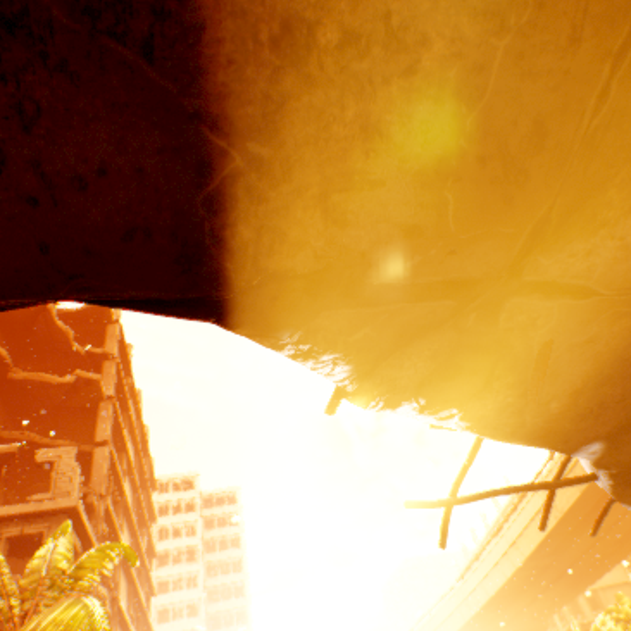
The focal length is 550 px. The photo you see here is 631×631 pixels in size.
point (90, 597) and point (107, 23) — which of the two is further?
point (90, 597)

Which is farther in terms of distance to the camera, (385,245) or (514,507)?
(514,507)

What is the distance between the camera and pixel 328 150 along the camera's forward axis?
109cm

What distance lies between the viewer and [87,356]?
1314 inches

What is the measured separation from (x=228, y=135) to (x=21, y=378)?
31.5 metres

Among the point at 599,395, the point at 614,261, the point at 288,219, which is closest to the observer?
the point at 288,219

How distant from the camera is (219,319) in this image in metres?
1.29

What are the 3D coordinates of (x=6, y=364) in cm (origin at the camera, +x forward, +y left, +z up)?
(2884, 1500, -254)

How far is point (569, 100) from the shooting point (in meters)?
1.05

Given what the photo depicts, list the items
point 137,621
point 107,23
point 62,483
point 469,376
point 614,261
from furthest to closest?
point 137,621, point 62,483, point 469,376, point 614,261, point 107,23

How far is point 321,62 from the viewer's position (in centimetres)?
99

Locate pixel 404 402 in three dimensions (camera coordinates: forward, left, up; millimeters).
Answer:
(1680, -283, -274)

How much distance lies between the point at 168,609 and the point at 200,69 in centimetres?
6945

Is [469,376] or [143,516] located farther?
[143,516]

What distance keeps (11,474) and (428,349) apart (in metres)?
33.1

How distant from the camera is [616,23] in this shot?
3.16ft

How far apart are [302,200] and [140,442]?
43608mm

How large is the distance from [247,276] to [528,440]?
4.19ft

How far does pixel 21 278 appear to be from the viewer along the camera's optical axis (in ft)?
3.72

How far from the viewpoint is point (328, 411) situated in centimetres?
182

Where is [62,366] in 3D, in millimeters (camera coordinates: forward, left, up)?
(33626, 14390, -3080)

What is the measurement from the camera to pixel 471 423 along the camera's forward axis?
1820 millimetres

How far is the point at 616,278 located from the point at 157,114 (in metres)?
1.16
